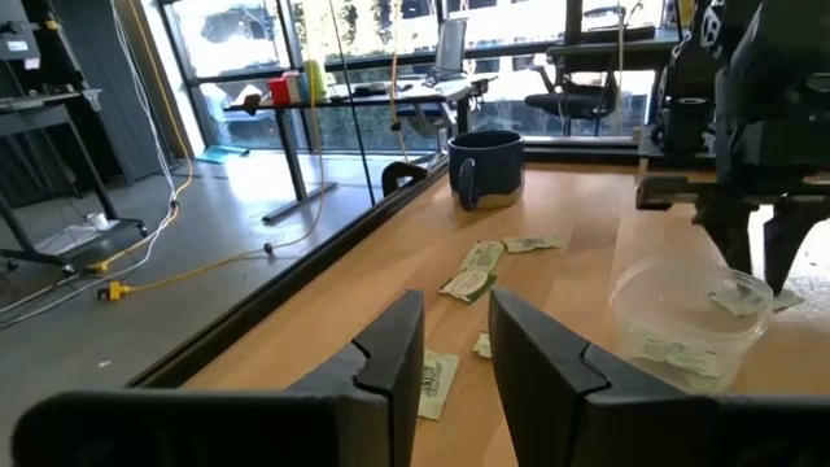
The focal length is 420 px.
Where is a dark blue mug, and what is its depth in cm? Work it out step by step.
Position in the image: (485, 151)
Edges: (450, 172), (523, 168)
Size in pixels = √((523 − 450)² + (172 − 168)²) = 73 px
Real size ≈ 10.2 cm
Distance = focal length × real size / size in pixels = 420 × 10.2 / 73 = 58.7 cm
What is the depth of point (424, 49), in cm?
326.2
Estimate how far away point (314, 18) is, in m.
3.445
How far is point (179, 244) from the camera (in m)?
2.814
